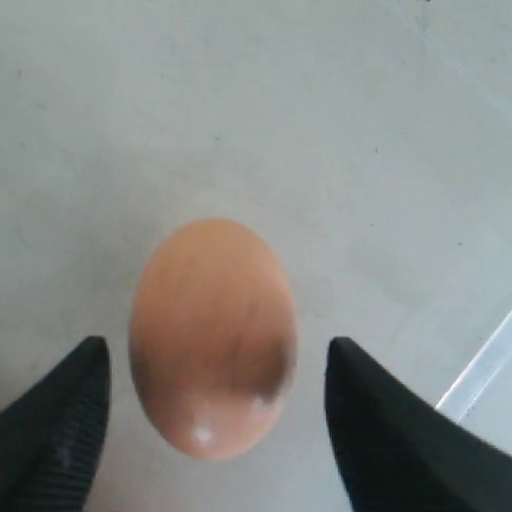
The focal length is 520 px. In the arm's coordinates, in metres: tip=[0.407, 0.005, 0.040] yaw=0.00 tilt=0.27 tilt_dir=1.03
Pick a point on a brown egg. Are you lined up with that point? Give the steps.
Brown egg: at (212, 325)
Spot straight below the gripper: (223, 373)
Error right in the image ≈ -0.002 m
Error up in the image ≈ 0.010 m
Image right, in the arm's axes = (cos(yaw), sin(yaw)) = (cos(0.00), sin(0.00)) = (1.000, 0.000)
Image up, in the arm's axes = (-sin(yaw), cos(yaw)) = (0.000, 1.000)
Move = error right × image right + error up × image up = -0.002 × (1.000, 0.000) + 0.010 × (0.000, 1.000) = (-0.002, 0.010) m
Goal = tip + move = (0.407, 0.005) + (-0.002, 0.010) = (0.405, 0.015) m
Length of the move = √((-0.002)² + 0.010²) = 0.010 m
Lined up (within 0.02 m)? 0.010 < 0.02, so yes
